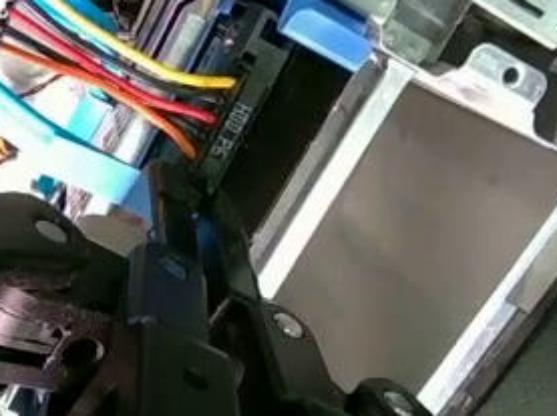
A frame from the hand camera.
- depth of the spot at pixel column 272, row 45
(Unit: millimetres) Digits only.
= 159
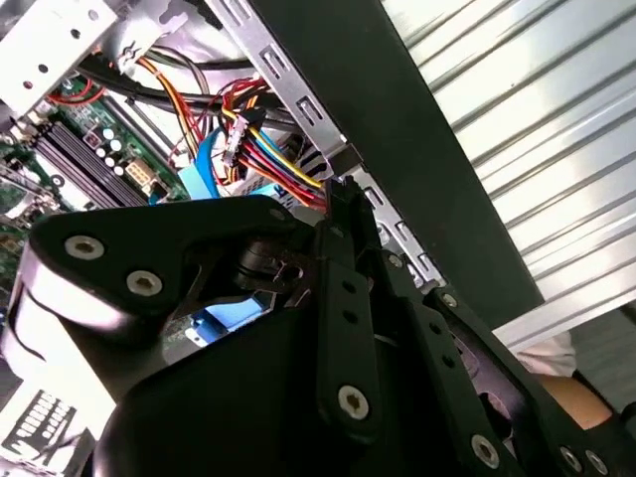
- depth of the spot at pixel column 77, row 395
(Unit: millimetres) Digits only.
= 71
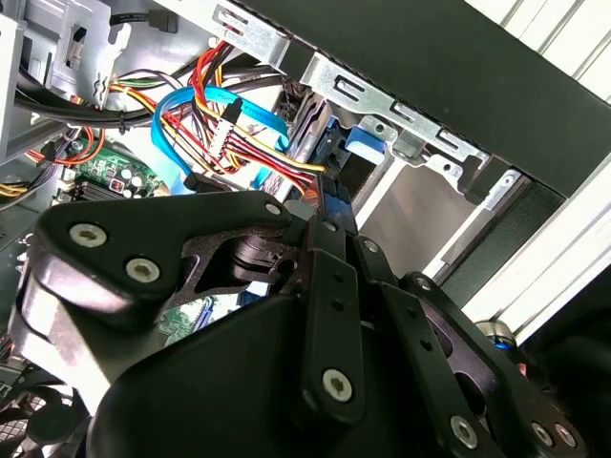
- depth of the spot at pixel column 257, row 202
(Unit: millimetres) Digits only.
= 111
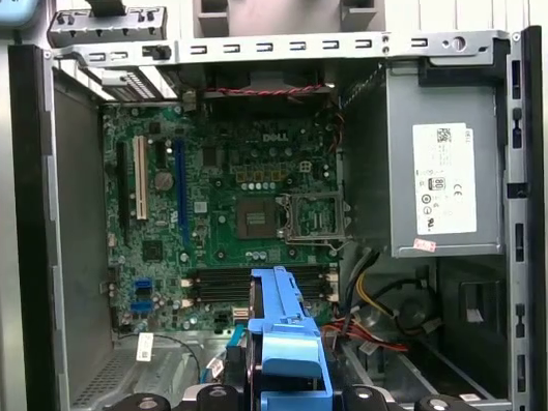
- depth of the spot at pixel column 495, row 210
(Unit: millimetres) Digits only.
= 296
